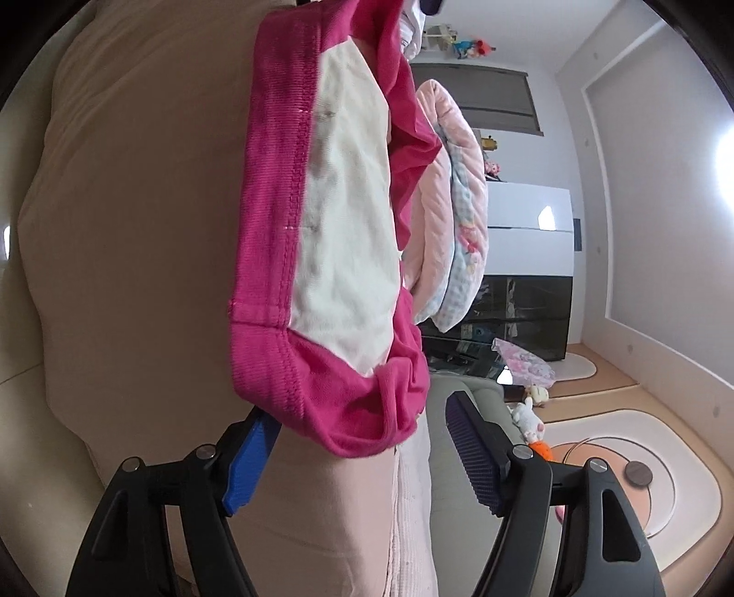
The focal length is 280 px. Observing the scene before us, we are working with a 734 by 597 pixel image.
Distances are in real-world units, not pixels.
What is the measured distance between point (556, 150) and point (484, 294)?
1782 mm

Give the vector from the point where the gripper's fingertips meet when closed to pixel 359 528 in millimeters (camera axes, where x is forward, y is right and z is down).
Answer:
(23, -7, 104)

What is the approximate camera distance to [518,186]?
1901 mm

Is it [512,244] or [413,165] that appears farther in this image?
[512,244]

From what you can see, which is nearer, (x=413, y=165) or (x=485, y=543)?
(x=413, y=165)

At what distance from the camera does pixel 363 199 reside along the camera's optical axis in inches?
4.93

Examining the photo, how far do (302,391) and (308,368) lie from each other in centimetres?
1.1

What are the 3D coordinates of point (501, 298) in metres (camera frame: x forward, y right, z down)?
(2.231, 1.139, -0.180)

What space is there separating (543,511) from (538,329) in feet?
8.78

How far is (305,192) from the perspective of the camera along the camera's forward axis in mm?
91

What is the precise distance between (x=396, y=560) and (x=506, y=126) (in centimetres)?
317.7

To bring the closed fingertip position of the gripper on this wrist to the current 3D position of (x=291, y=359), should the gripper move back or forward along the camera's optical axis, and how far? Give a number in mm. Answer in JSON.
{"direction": "back", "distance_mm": 38}

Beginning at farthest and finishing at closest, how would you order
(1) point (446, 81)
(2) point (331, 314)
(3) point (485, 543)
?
(1) point (446, 81), (3) point (485, 543), (2) point (331, 314)

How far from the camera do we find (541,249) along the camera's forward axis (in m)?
2.02

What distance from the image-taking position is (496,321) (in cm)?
230.0

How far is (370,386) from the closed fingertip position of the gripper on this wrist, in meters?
0.006

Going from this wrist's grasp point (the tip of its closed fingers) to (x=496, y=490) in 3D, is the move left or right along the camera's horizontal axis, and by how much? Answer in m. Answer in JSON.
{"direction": "right", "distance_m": 0.035}

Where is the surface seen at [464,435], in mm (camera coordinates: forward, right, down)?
(93, 35, 43)

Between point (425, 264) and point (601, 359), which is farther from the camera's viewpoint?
point (601, 359)

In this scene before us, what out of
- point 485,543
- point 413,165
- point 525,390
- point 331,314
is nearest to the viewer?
point 331,314

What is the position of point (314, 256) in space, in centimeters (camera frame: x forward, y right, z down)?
(10.0, -1.9, -2.3)

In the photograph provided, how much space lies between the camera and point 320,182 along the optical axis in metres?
0.10

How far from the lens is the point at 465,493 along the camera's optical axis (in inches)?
30.49

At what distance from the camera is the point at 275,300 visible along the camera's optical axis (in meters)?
0.09

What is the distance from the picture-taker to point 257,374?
0.280 feet

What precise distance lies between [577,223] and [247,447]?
288.9 centimetres

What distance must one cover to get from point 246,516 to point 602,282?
316.7 centimetres
